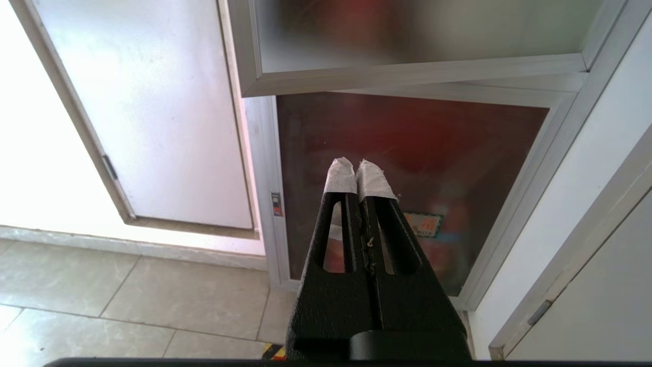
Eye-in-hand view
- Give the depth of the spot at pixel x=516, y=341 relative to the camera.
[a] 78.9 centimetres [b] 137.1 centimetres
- [a] 78.9 centimetres
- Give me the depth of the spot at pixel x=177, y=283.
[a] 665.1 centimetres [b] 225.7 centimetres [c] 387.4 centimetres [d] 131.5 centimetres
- [d] 131.5 centimetres
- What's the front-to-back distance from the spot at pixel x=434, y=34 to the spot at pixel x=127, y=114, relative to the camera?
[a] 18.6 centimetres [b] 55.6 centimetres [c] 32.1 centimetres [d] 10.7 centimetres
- [b] 55.6 centimetres
